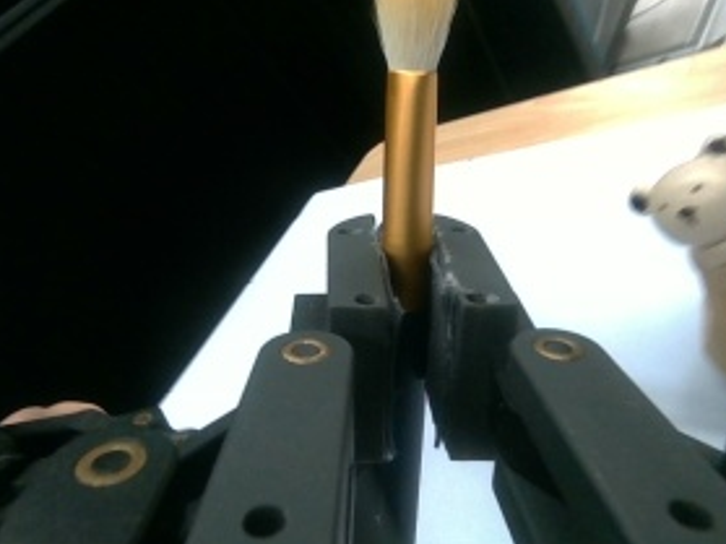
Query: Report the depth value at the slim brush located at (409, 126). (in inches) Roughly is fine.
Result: 4
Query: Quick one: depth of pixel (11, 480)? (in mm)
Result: 136
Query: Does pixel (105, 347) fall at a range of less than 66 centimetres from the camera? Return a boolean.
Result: false
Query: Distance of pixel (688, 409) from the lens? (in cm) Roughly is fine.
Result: 22
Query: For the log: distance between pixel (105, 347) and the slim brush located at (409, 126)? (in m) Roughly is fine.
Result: 1.11
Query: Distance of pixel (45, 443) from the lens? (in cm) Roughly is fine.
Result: 14
